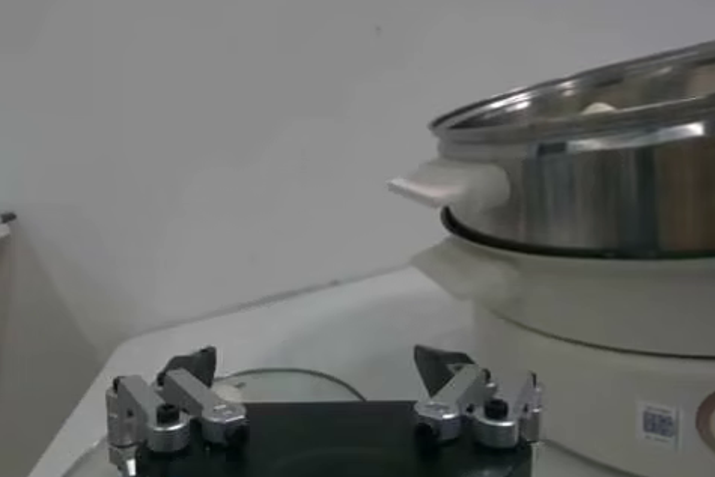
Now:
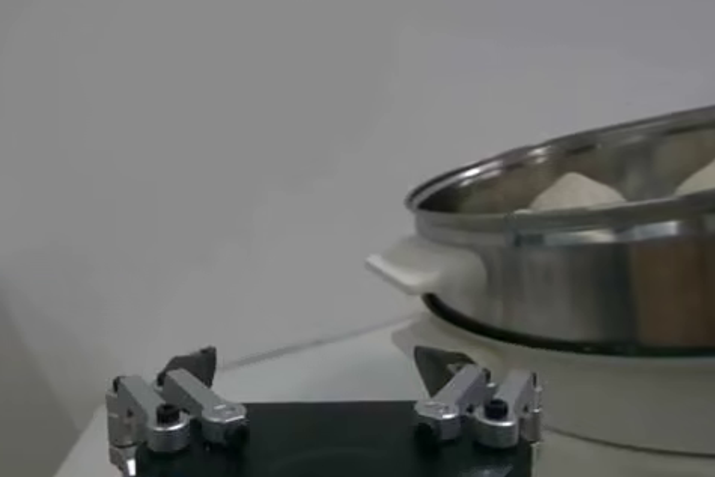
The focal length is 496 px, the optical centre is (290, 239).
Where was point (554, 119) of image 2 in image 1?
[581, 61]
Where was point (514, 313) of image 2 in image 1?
[534, 225]
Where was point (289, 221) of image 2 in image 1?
[308, 162]
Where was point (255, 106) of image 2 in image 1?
[275, 43]
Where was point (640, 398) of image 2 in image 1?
[654, 302]
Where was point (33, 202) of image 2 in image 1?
[56, 139]
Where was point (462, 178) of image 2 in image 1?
[489, 109]
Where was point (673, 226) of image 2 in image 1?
[699, 126]
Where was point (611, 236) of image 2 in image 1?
[635, 140]
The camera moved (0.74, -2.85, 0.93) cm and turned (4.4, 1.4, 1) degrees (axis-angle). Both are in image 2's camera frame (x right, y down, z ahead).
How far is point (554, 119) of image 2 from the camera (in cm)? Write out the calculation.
Same point in image 1: (581, 61)
Lens distortion: small
With the camera's turn undone = (581, 61) rotated by (-4.4, -1.4, -1) degrees = (555, 100)
Parallax in y = 100 − 119 = -19 px
Pixels from centre = 100 − 239 = -139 px
Depth = (focal length × move down − pixels from centre × move ahead) / parallax = (496 × (-2.85) − (-139) × 0.93) / (-19) = (-1413.6 − (-129.27)) / (-19) = -1284.33 / (-19) = 67.6 cm
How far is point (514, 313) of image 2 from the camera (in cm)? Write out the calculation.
Same point in image 1: (534, 225)
Lens distortion: small
With the camera's turn undone = (534, 225) rotated by (-4.4, -1.4, -1) degrees = (519, 259)
Parallax in y = 259 − 313 = -54 px
Pixels from centre = 259 − 239 = 20 px
Depth = (focal length × move down − pixels from centre × move ahead) / parallax = (496 × (-2.85) − 20 × 0.93) / (-54) = (-1413.6 − 18.6) / (-54) = -1432.2 / (-54) = 26.5 cm
